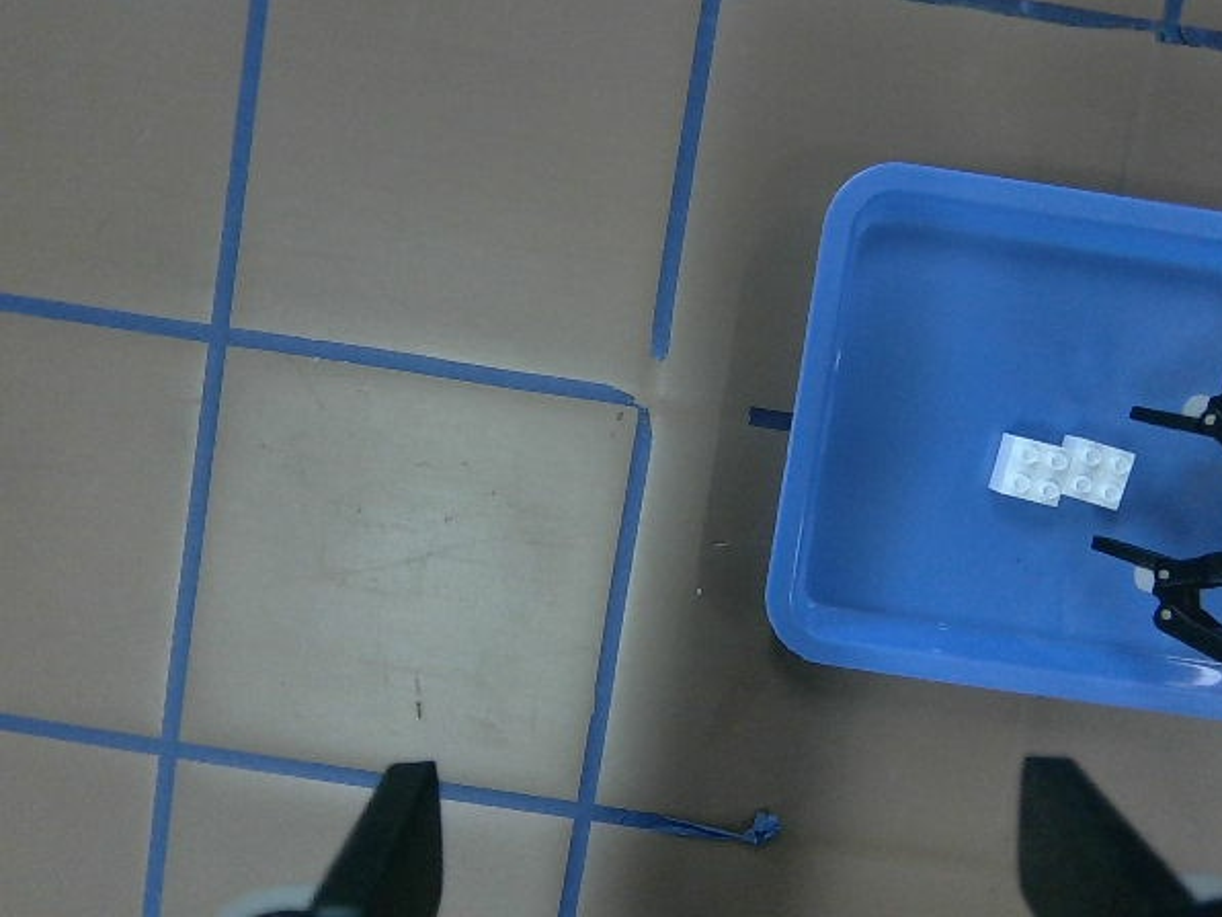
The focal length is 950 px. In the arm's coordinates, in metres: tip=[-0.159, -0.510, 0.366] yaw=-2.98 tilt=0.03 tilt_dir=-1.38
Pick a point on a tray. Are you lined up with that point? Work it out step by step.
Tray: at (987, 306)
Where the gripper would land: (685, 480)
Offset right in the image ≈ 0.166 m
Offset up in the image ≈ 0.096 m
Image right, in the arm's axes = (cos(yaw), sin(yaw)) = (cos(-2.98), sin(-2.98)) = (-0.987, -0.161)
Image up, in the arm's axes = (-sin(yaw), cos(yaw)) = (0.161, -0.987)
Move = offset right * image right + offset up * image up = 0.166 * (-0.987, -0.161) + 0.096 * (0.161, -0.987) = (-0.148, -0.121) m
Target = tip + move = (-0.159, -0.510) + (-0.148, -0.121) = (-0.307, -0.631) m
Length of the move = sqrt((-0.148)^2 + (-0.121)^2) = 0.191 m
Lined up (within 0.02 m)? 0.191 >= 0.02, so no
